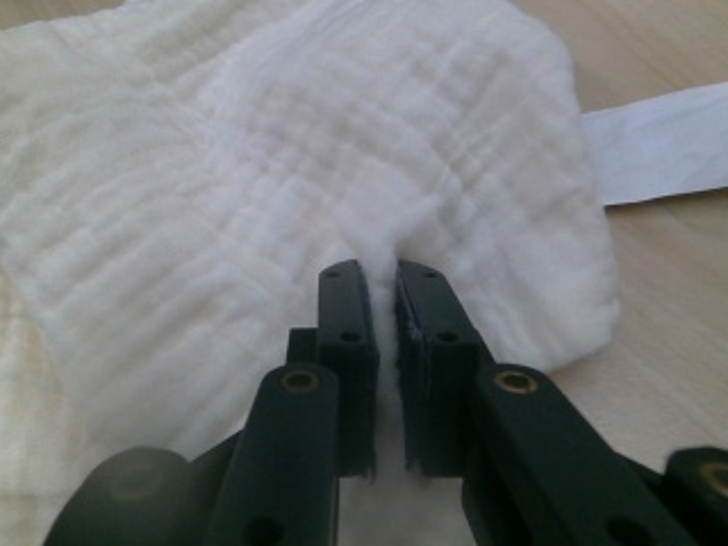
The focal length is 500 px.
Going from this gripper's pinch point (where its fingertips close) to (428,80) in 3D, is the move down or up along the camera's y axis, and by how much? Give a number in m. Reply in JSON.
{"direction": "up", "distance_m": 0.064}

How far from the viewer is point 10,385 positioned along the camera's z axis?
4.62 inches

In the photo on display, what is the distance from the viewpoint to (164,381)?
111 millimetres

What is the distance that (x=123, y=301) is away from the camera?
0.401ft

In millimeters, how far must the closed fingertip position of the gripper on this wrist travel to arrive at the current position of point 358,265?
9

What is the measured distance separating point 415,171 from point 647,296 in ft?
0.206

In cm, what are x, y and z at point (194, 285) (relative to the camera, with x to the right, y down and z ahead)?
(-4.4, 0.3, 12.5)

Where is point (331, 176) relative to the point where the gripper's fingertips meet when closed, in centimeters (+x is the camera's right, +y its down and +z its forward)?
(-1.2, -3.5, 3.1)

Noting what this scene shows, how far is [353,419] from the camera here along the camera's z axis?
0.078 metres

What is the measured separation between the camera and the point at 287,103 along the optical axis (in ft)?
0.498

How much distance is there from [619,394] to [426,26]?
11.8cm

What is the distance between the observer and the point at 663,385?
111 mm

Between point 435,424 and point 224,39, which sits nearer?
point 435,424

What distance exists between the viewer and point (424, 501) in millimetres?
85

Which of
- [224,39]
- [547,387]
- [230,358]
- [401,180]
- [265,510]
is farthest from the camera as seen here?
[224,39]

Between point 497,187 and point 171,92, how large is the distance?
0.117m

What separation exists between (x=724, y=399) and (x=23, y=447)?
0.491 feet

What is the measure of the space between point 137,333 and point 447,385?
79 millimetres

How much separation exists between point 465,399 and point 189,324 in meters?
0.072

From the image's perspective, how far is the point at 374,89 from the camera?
149mm

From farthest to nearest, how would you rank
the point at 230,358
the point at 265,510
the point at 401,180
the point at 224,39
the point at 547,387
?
the point at 224,39, the point at 401,180, the point at 230,358, the point at 547,387, the point at 265,510

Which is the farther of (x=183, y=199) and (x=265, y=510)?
(x=183, y=199)

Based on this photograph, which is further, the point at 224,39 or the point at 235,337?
the point at 224,39

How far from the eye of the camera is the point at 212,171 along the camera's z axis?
6.00 inches

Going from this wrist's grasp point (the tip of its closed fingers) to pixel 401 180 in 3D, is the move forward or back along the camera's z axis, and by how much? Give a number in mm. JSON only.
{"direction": "forward", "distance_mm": 23}

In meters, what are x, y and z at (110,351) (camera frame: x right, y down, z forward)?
(-0.061, 0.019, 0.115)

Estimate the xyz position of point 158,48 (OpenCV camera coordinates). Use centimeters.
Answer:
(-7.5, -8.2, 17.5)
